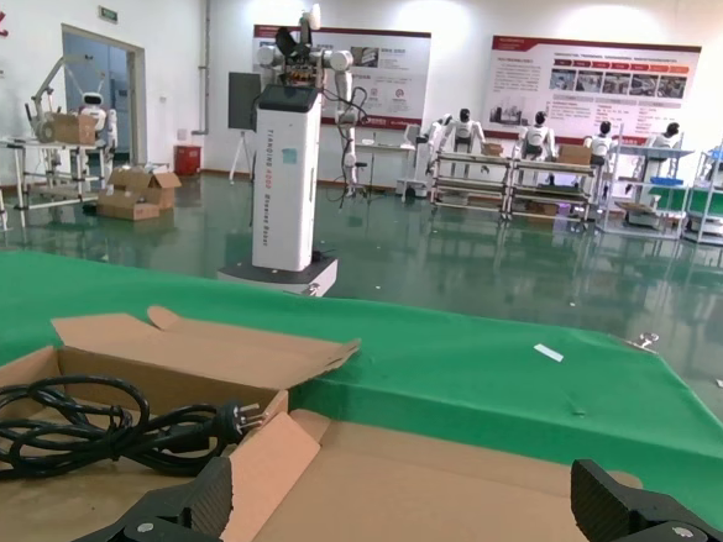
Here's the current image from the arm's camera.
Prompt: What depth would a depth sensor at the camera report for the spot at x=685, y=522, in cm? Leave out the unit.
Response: 11

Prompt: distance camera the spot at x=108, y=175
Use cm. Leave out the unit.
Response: 502

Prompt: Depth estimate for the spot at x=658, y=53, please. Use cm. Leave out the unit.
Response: 570

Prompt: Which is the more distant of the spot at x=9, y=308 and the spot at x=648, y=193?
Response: spot at x=648, y=193

